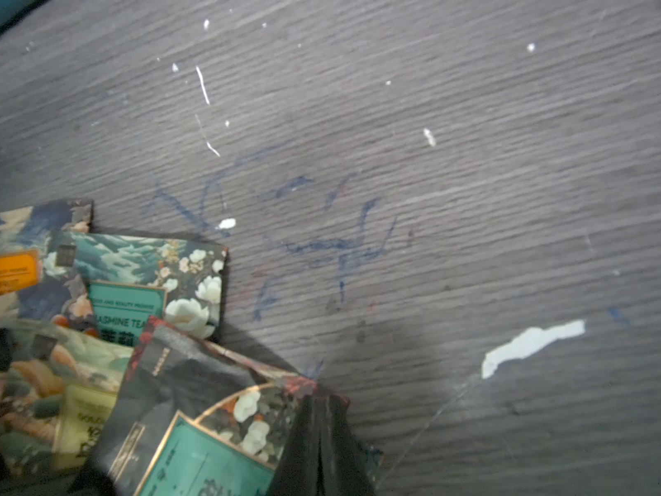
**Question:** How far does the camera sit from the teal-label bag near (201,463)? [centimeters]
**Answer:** approximately 8 cm

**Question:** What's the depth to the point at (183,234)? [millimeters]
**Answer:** approximately 110 mm

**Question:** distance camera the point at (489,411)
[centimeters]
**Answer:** approximately 9 cm

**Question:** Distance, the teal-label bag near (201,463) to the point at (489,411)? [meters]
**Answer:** approximately 0.09 m

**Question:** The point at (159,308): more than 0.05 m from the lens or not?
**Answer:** yes

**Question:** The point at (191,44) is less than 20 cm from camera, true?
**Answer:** yes

